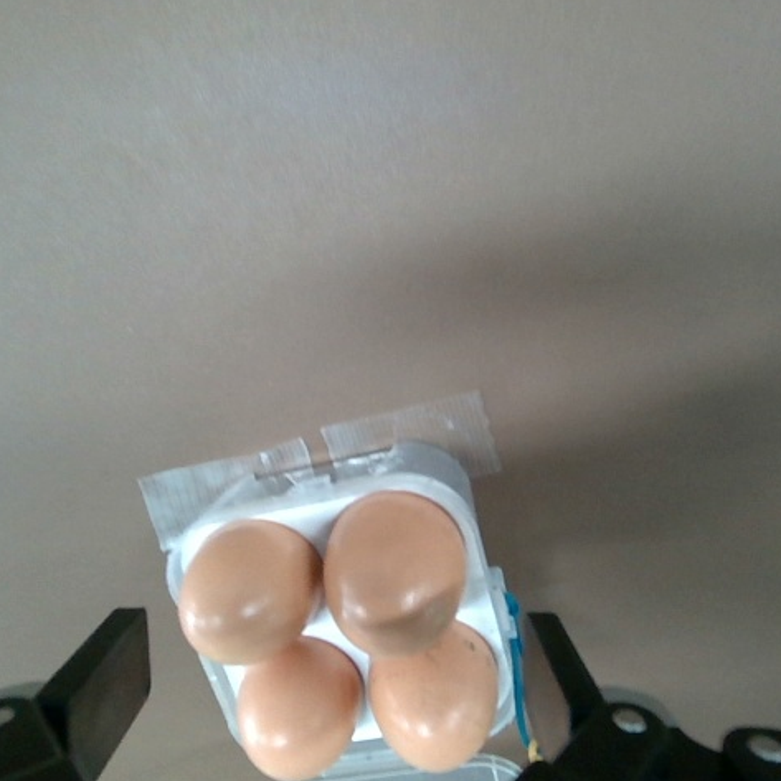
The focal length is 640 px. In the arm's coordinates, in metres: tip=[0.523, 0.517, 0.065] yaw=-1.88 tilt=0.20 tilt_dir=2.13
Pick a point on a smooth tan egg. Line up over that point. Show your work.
Smooth tan egg: pixel (253, 580)
Where the gripper would land: (350, 596)
Offset right in the picture ≈ -0.029 m
Offset up in the picture ≈ 0.000 m
Picture right, in the arm's axes = (cos(yaw), sin(yaw)) = (cos(-1.88), sin(-1.88)) = (-0.304, -0.953)
Picture up, in the arm's axes = (-sin(yaw), cos(yaw)) = (0.953, -0.304)
Move = offset right × picture right + offset up × picture up = -0.029 × (-0.304, -0.953) + 0.000 × (0.953, -0.304) = (0.009, 0.028) m
Goal = tip + move = (0.523, 0.517) + (0.009, 0.028) = (0.532, 0.545) m
Distance to move = √(0.009² + 0.028²) = 0.029 m
Lined up already (within 0.02 m)? 0.029 ≥ 0.02, so no
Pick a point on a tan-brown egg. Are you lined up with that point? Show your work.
Tan-brown egg: pixel (433, 697)
Where the gripper would land: (350, 596)
Offset right in the picture ≈ 0.023 m
Offset up in the picture ≈ -0.030 m
Picture right, in the arm's axes = (cos(yaw), sin(yaw)) = (cos(-1.88), sin(-1.88)) = (-0.304, -0.953)
Picture up, in the arm's axes = (-sin(yaw), cos(yaw)) = (0.953, -0.304)
Move = offset right × picture right + offset up × picture up = 0.023 × (-0.304, -0.953) + (-0.030) × (0.953, -0.304) = (-0.036, -0.013) m
Goal = tip + move = (0.523, 0.517) + (-0.036, -0.013) = (0.487, 0.504) m
Distance to move = √((-0.036)² + (-0.013)²) = 0.038 m
Lined up (within 0.02 m)? 0.038 ≥ 0.02, so no
